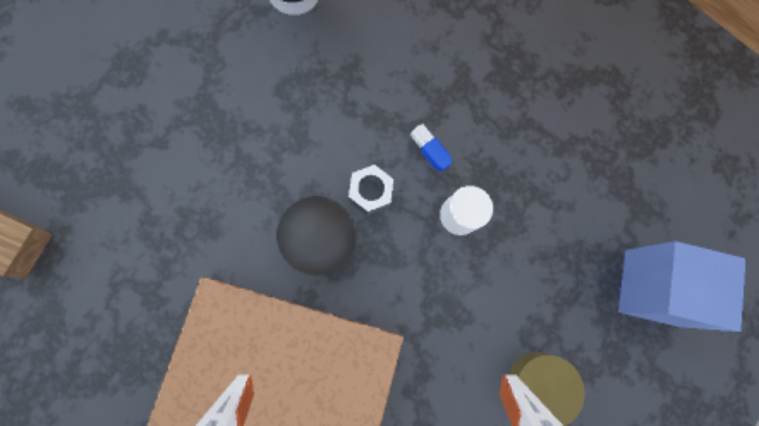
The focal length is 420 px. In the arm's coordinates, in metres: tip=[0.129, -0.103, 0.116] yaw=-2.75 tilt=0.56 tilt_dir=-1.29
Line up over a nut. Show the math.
Nut: at (378, 181)
Where the gripper would land: (356, 342)
Gap right in the image ≈ 0.017 m
Gap up in the image ≈ 0.123 m
Image right, in the arm's axes = (cos(yaw), sin(yaw)) = (cos(-2.75), sin(-2.75)) = (-0.924, -0.382)
Image up, in the arm's axes = (-sin(yaw), cos(yaw)) = (0.382, -0.924)
Move = gap right · image right + gap up · image up = 0.017 · (-0.924, -0.382) + 0.123 · (0.382, -0.924) = (0.031, -0.120) m
Target = tip + move = (0.129, -0.103) + (0.031, -0.120) = (0.160, -0.223) m
Length of the move = √(0.031² + (-0.120)²) = 0.124 m
Lined up before the move (within 0.02 m)? 0.124 ≥ 0.02, so no
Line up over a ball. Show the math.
Ball: at (316, 236)
Where the gripper would land: (356, 342)
Gap right in the image ≈ -0.028 m
Gap up in the image ≈ 0.071 m
Image right, in the arm's axes = (cos(yaw), sin(yaw)) = (cos(-2.75), sin(-2.75)) = (-0.924, -0.382)
Image up, in the arm's axes = (-sin(yaw), cos(yaw)) = (0.382, -0.924)
Move = gap right · image right + gap up · image up = -0.028 · (-0.924, -0.382) + 0.071 · (0.382, -0.924) = (0.053, -0.055) m
Target = tip + move = (0.129, -0.103) + (0.053, -0.055) = (0.182, -0.158) m
Length of the move = √(0.053² + (-0.055)²) = 0.076 m
Lined up before the move (within 0.02 m)? 0.076 ≥ 0.02, so no
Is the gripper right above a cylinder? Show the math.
Cylinder: at (466, 210)
Where the gripper would land: (356, 342)
Gap right in the image ≈ 0.079 m
Gap up in the image ≈ 0.095 m
Image right, in the arm's axes = (cos(yaw), sin(yaw)) = (cos(-2.75), sin(-2.75)) = (-0.924, -0.382)
Image up, in the arm's axes = (-sin(yaw), cos(yaw)) = (0.382, -0.924)
Move = gap right · image right + gap up · image up = 0.079 · (-0.924, -0.382) + 0.095 · (0.382, -0.924) = (-0.037, -0.118) m
Target = tip + move = (0.129, -0.103) + (-0.037, -0.118) = (0.092, -0.221) m
Length of the move = √((-0.037)² + (-0.118)²) = 0.124 m
Lined up (within 0.02 m)? 0.124 ≥ 0.02, so no
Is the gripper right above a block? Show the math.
Block: at (684, 286)
Where the gripper would land: (356, 342)
Gap right in the image ≈ 0.223 m
Gap up in the image ≈ 0.039 m
Image right, in the arm's axes = (cos(yaw), sin(yaw)) = (cos(-2.75), sin(-2.75)) = (-0.924, -0.382)
Image up, in the arm's axes = (-sin(yaw), cos(yaw)) = (0.382, -0.924)
Move = gap right · image right + gap up · image up = 0.223 · (-0.924, -0.382) + 0.039 · (0.382, -0.924) = (-0.191, -0.121) m
Target = tip + move = (0.129, -0.103) + (-0.191, -0.121) = (-0.062, -0.224) m
Length of the move = √((-0.191)² + (-0.121)²) = 0.226 m
Lined up (within 0.02 m)? 0.226 ≥ 0.02, so no
